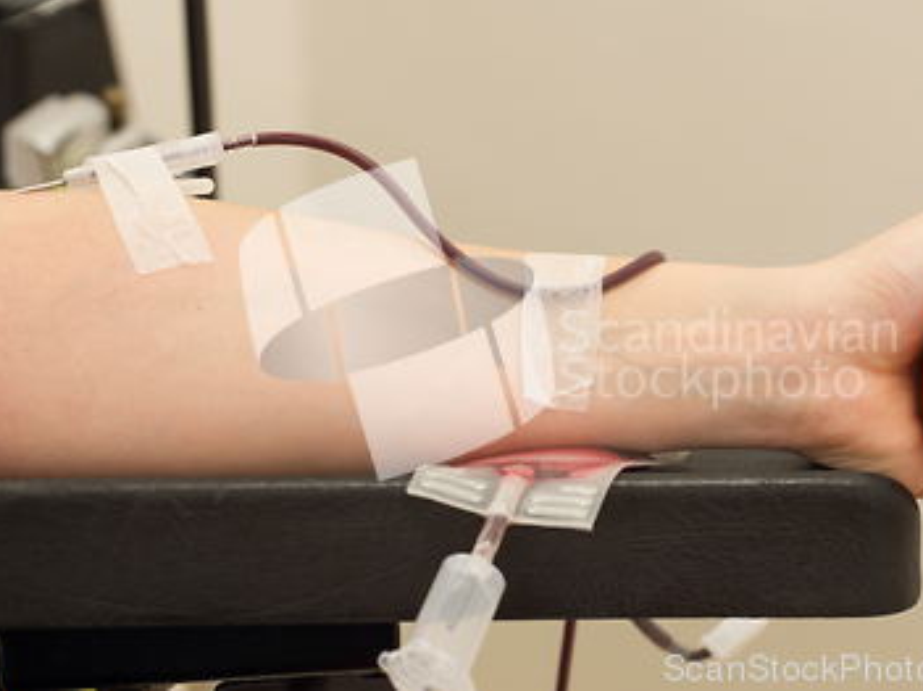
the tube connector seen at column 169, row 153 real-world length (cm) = 5
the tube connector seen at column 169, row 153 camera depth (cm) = 38
